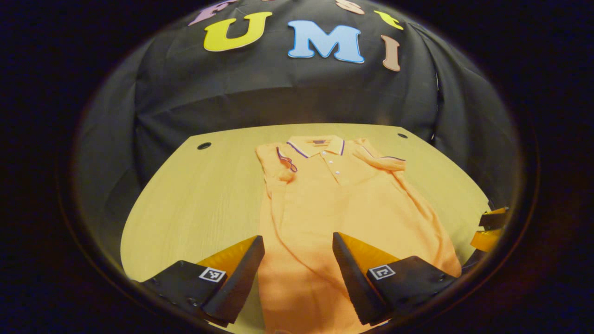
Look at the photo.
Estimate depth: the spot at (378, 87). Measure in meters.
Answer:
0.591 meters.
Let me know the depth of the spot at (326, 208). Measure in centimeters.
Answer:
The camera is 25.1 centimeters from the spot at (326, 208).
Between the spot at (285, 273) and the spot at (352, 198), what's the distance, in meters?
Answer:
Looks like 0.191 meters.
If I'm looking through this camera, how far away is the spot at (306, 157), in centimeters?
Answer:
That's 39.7 centimeters.
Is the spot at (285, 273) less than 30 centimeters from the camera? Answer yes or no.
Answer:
yes
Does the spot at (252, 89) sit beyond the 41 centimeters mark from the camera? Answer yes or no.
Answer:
yes
